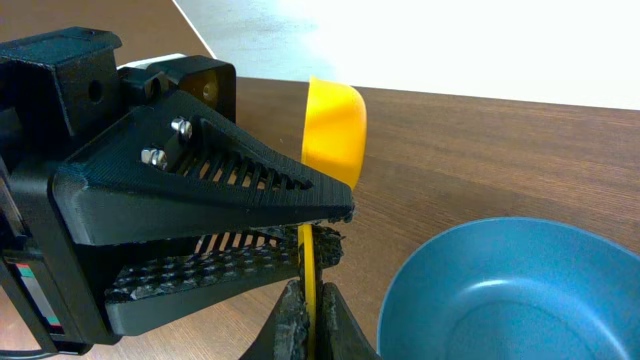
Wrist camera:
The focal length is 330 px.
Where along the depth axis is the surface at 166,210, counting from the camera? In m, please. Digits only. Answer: 0.083
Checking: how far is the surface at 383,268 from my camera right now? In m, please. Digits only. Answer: 0.356
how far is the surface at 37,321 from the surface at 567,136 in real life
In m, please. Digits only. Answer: 0.470
